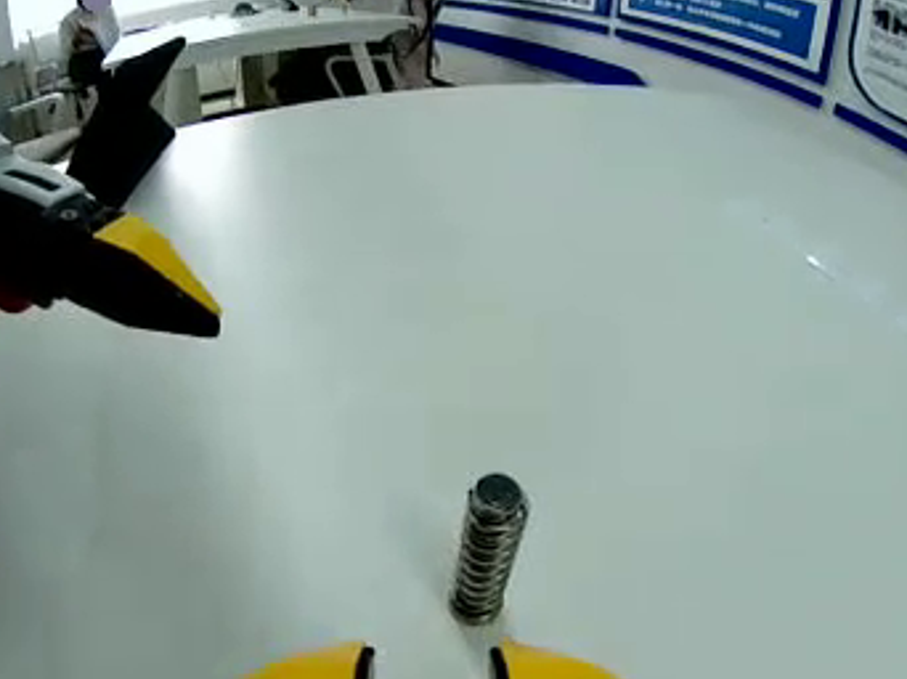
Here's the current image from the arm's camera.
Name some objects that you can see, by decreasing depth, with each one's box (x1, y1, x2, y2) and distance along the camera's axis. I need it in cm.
1. black mesh chair: [66, 48, 103, 90], 268.6 cm
2. white table: [103, 5, 411, 127], 163.5 cm
3. metal spring: [451, 472, 528, 623], 12.4 cm

